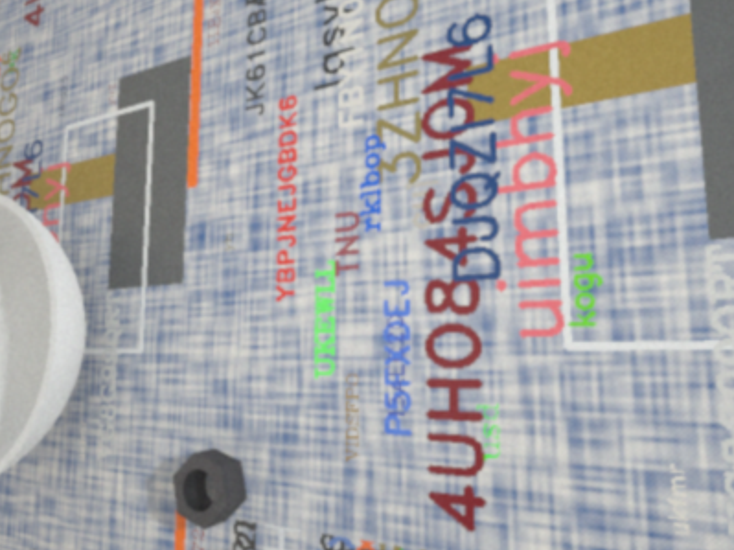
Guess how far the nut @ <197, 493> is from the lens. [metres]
Around 0.173 metres

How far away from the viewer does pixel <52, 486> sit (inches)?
Around 8.2 inches

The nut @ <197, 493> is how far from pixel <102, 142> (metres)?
Around 0.139 metres

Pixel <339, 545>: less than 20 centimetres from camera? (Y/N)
Y

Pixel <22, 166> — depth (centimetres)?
Around 24.1 centimetres

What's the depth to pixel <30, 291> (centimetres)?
Around 22.1 centimetres

